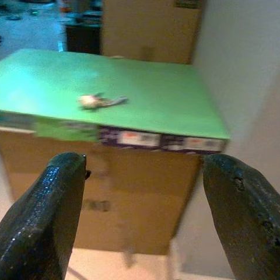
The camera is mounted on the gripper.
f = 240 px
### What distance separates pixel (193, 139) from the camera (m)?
0.471 m

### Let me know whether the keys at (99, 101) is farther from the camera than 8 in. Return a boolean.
True

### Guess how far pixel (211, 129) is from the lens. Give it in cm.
49.0 cm

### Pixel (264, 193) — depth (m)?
0.069 m

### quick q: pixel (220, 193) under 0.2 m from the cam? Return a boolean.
True

